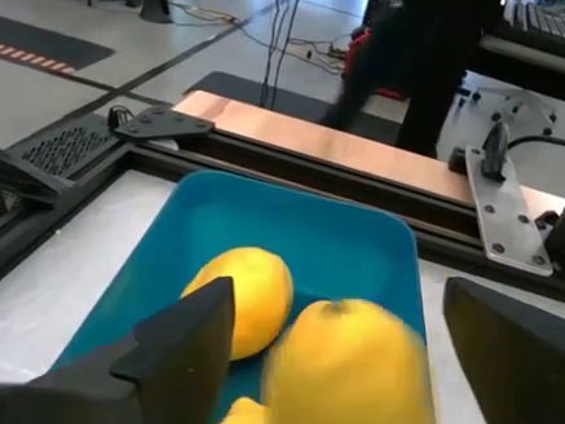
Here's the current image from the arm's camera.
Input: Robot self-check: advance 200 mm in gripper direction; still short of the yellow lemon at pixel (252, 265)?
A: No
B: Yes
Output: A
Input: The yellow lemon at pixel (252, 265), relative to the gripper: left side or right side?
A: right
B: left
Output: B
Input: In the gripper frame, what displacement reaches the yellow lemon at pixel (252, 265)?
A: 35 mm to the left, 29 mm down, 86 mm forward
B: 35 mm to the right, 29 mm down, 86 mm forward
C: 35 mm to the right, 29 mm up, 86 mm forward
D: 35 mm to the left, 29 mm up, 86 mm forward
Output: A
